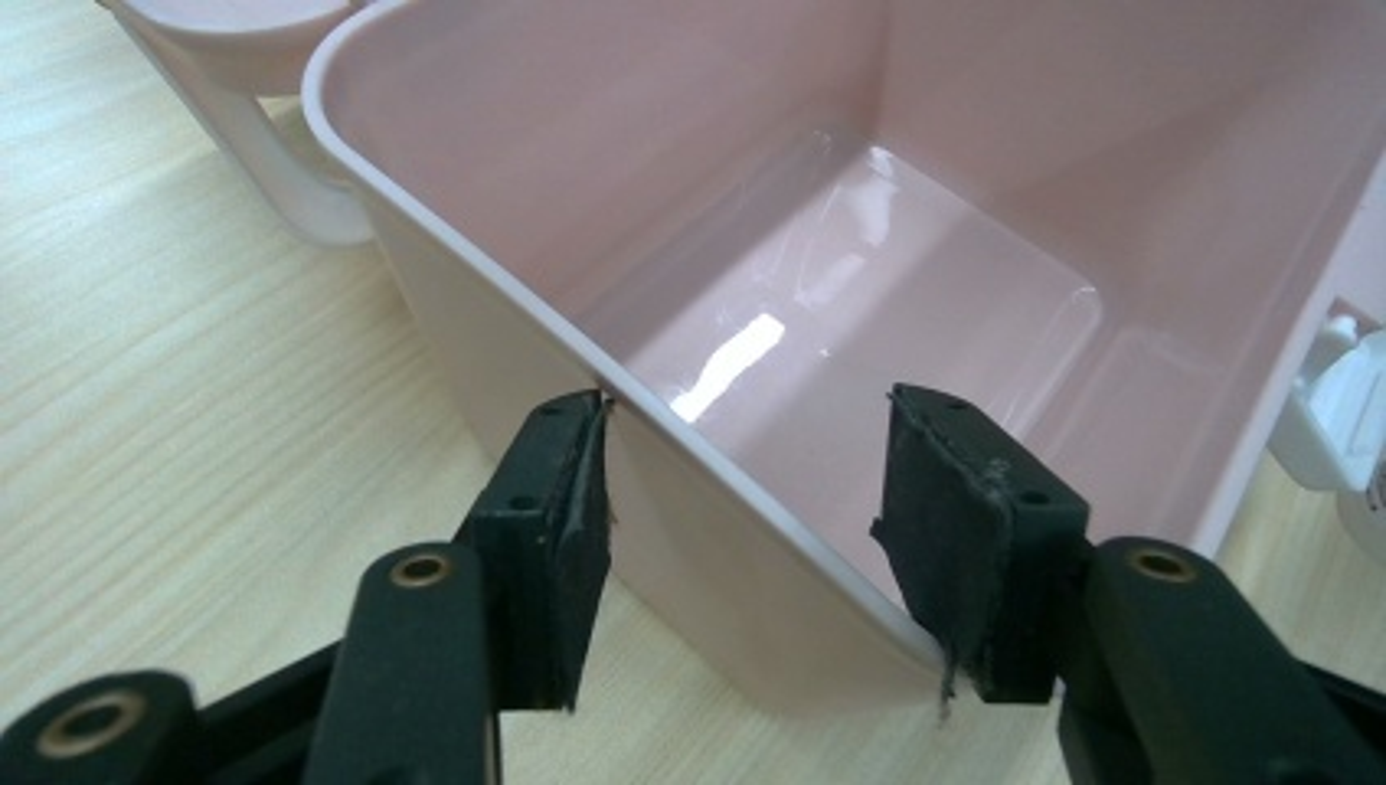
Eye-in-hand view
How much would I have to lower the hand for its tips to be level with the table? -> 11.1 cm
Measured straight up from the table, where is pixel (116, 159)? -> 0.0 cm
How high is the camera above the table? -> 21.1 cm
